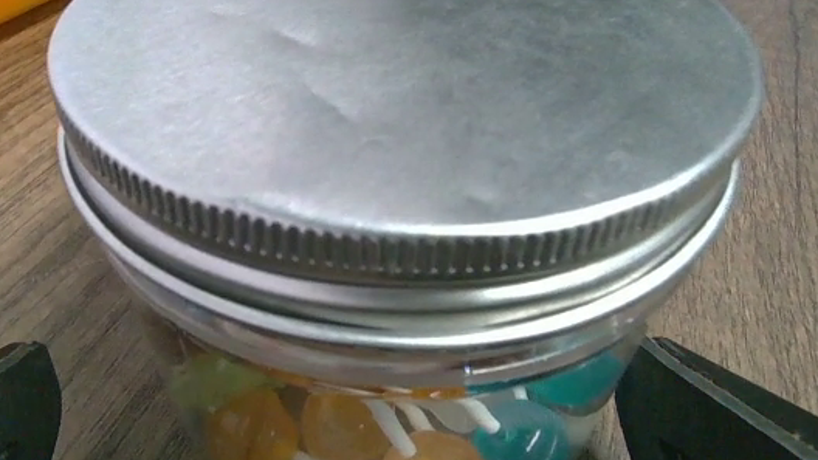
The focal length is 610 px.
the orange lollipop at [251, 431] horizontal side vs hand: left
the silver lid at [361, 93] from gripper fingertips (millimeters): 54
